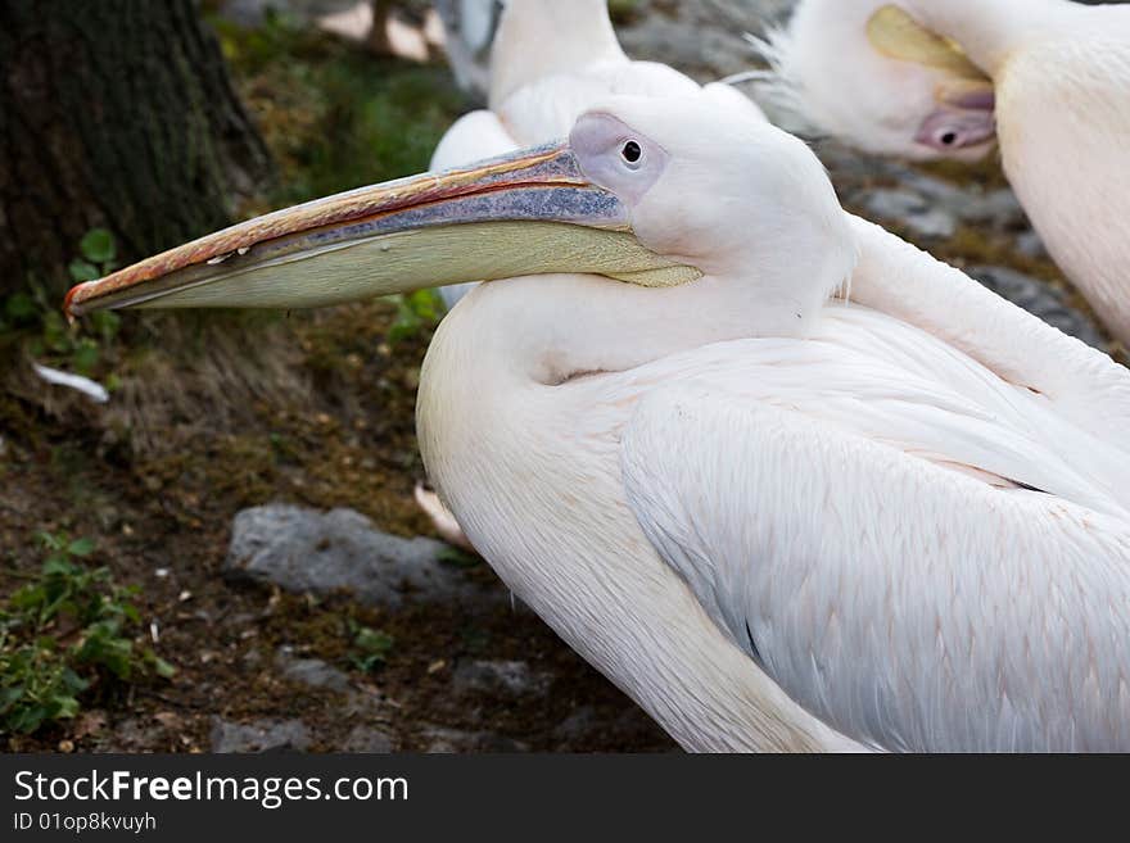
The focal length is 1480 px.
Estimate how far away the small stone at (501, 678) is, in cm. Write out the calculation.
Endpoints: (453, 672), (550, 683)
True size ≈ 22.2 cm
Size in the image = √((550 - 453)² + (683 - 672)²) = 98 px
Depth = focal length × true size / size in the image = 1480 × 22.2 / 98 = 335.3 cm
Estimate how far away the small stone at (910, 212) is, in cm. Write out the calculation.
Endpoints: (864, 192), (954, 232)
True size ≈ 35.7 cm
Size in the image = √((954 - 864)² + (232 - 192)²) = 98 px
Depth = focal length × true size / size in the image = 1480 × 35.7 / 98 = 539.1 cm
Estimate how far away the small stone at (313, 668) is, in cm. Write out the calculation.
Endpoints: (275, 661), (350, 682)
True size ≈ 17.4 cm
Size in the image = √((350 - 275)² + (682 - 661)²) = 78 px
Depth = focal length × true size / size in the image = 1480 × 17.4 / 78 = 330.2 cm
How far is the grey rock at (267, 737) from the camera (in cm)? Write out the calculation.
Endpoints: (209, 735), (312, 735)
True size ≈ 21.6 cm
Size in the image = 312 - 209 = 103 px
Depth = focal length × true size / size in the image = 1480 × 21.6 / 103 = 310.4 cm
